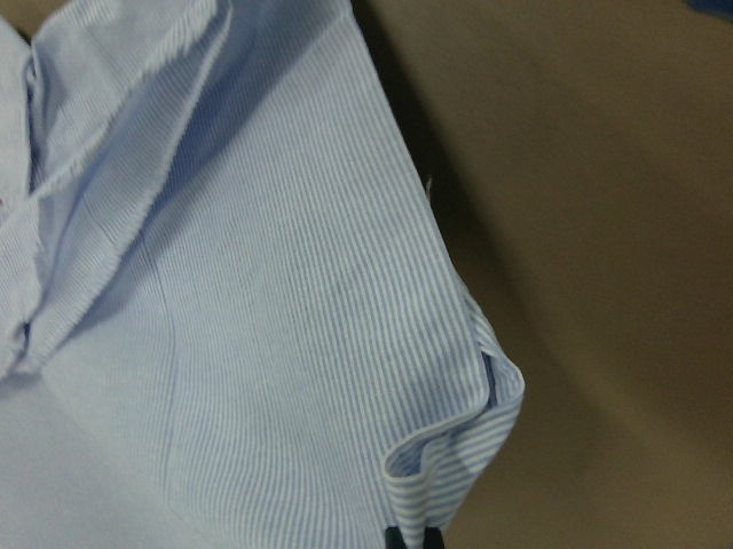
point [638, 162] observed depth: 19.0 cm
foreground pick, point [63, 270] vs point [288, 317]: point [288, 317]
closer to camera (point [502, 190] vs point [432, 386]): point [432, 386]
